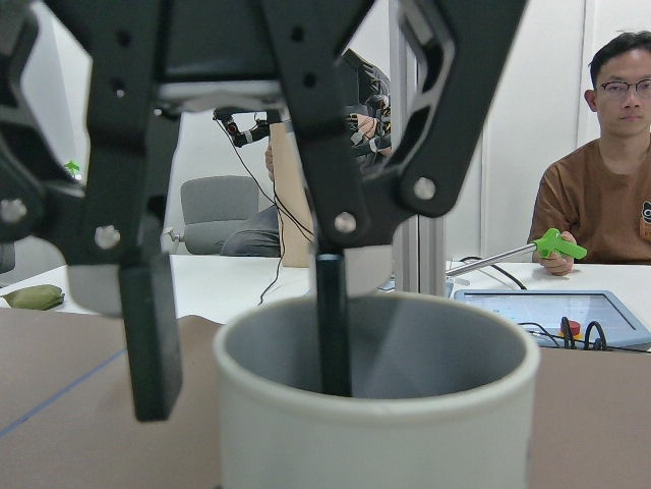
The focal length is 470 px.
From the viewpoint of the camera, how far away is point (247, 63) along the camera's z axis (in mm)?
102

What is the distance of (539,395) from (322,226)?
0.47m

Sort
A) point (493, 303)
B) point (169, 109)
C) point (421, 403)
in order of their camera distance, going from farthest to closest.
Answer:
point (493, 303) > point (169, 109) > point (421, 403)

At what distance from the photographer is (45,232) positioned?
0.10 metres

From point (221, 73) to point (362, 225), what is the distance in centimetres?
4.6

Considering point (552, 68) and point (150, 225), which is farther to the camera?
point (552, 68)

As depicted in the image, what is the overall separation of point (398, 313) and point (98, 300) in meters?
0.09

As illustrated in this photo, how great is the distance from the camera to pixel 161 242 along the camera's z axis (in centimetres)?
11.9

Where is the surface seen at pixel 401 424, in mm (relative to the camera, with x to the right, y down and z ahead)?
(14, 33, 87)

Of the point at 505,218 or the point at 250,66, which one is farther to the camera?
the point at 505,218

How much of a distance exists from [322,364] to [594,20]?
2513 millimetres

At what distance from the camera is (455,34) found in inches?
4.07

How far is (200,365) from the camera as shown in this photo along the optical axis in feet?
1.94

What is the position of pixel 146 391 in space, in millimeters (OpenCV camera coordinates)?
(-45, 37, 117)

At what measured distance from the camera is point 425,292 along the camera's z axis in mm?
574

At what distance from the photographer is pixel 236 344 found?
5.07 inches

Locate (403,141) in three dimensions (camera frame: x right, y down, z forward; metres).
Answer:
(0.019, -0.025, 0.115)

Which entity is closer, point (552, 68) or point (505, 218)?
point (552, 68)

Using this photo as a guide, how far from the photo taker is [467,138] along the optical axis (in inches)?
4.31

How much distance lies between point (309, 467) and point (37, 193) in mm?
81

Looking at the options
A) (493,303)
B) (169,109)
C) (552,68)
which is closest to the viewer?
(169,109)

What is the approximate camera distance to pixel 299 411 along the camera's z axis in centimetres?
9.0

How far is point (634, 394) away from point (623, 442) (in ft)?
0.28
